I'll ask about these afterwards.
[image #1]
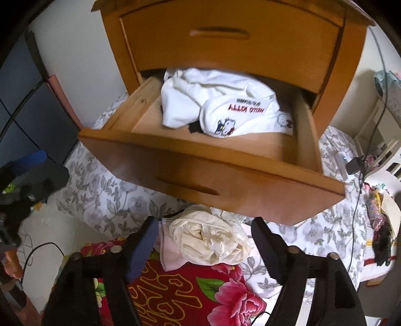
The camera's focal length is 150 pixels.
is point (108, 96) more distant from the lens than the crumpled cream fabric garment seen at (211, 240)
yes

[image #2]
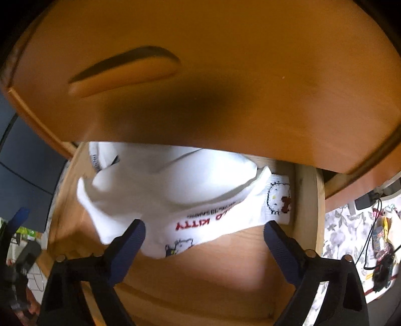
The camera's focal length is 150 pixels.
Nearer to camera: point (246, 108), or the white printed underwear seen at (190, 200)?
Point (246, 108), by the look of it.

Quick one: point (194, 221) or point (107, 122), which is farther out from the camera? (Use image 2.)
Point (194, 221), it's more distant.

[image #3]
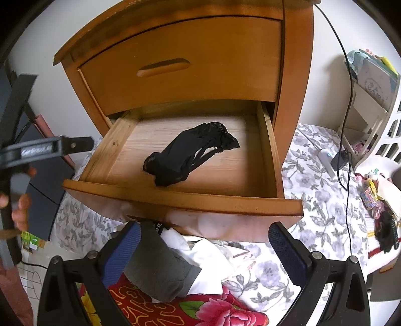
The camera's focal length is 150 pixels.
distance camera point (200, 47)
6.6 inches from the camera.

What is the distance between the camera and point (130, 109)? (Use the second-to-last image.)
Its depth is about 3.6 inches.

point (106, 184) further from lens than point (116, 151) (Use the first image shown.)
yes

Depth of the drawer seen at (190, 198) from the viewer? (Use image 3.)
The drawer seen at (190, 198) sits about 5.9 inches away.

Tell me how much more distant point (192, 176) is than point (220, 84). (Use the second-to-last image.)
3.0 inches, approximately.

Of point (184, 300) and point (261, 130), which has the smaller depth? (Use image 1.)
point (184, 300)

